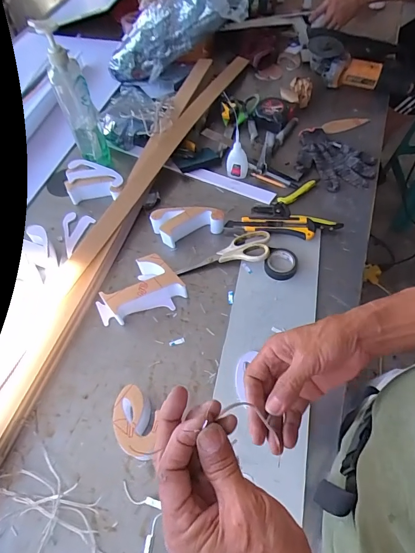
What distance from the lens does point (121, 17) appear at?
1.147 metres

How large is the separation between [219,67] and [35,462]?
40.94 inches

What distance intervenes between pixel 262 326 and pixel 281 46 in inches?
34.98

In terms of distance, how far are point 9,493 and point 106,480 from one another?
12.7cm

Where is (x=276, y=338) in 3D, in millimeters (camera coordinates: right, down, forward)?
(72, 65, 381)

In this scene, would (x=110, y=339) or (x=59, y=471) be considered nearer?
(x=59, y=471)

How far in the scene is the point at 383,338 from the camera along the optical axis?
0.360 metres

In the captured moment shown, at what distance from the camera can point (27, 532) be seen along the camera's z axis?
46.3cm

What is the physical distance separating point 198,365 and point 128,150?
0.543 metres

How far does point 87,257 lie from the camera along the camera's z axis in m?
0.666

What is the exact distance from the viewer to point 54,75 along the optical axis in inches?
26.81

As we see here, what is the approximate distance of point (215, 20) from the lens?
86.1 centimetres

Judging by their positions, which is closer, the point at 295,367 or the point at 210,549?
the point at 210,549

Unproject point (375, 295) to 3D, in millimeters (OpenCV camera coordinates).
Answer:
(660, 73, 1429)

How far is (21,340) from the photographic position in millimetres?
610

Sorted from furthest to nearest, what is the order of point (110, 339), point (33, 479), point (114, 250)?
point (114, 250), point (110, 339), point (33, 479)

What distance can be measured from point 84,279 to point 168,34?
0.679m

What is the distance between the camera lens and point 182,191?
791 mm

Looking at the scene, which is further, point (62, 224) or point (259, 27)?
point (259, 27)

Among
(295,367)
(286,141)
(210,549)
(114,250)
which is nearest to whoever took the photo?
(210,549)

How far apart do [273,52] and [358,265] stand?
68.5cm

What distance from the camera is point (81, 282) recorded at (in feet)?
2.083

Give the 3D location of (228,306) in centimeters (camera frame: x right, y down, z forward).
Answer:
(3.6, 5.2, 62.4)
